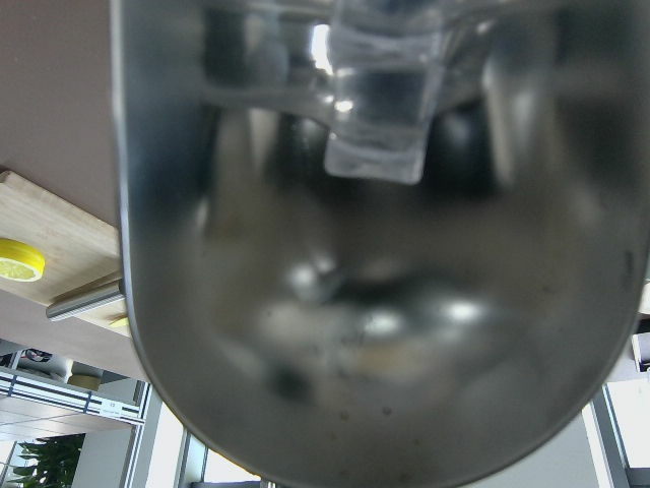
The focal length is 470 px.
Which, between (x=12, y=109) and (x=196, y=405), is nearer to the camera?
(x=196, y=405)

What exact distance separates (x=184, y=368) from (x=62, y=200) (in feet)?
1.135

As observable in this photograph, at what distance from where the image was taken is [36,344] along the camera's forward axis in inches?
33.92

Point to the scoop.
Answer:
(375, 324)

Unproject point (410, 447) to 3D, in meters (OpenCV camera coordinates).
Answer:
(0.037, 0.091, 0.207)

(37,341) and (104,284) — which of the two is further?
(37,341)

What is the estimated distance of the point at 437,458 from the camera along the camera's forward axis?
207mm

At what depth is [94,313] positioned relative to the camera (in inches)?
26.75

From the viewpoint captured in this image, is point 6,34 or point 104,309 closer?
point 6,34

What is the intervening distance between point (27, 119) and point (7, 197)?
0.345ft

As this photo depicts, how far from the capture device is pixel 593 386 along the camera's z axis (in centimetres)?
22.5

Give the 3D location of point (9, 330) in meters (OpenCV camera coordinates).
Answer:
(-0.544, 0.152, 0.804)

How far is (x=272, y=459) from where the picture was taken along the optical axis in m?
0.198

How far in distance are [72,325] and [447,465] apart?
74.1cm

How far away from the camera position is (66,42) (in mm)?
318

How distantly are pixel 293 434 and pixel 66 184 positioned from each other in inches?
14.51

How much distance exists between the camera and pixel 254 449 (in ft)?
0.650

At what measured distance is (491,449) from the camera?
212 millimetres
